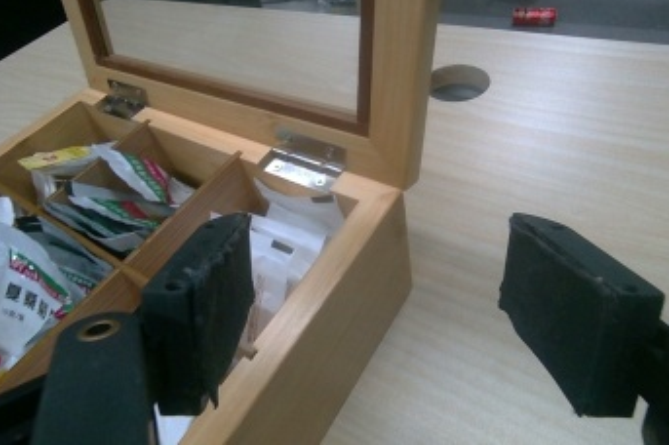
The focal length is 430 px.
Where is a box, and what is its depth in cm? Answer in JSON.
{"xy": [316, 133], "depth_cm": 17.8}
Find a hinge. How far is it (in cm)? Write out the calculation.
Pixel: (307, 161)
Edges: (296, 182), (311, 140)
Apparent span = sqrt((311 - 296)^2 + (182 - 140)^2) = 45 px
Actual span: about 2.0 cm
Depth = focal length * actual span / apparent span = 430 * 2.0 / 45 = 19.1 cm
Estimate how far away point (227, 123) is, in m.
0.207
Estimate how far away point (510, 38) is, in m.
0.353
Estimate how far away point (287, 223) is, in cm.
20.0
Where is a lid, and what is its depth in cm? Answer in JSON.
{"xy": [262, 71], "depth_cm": 19.5}
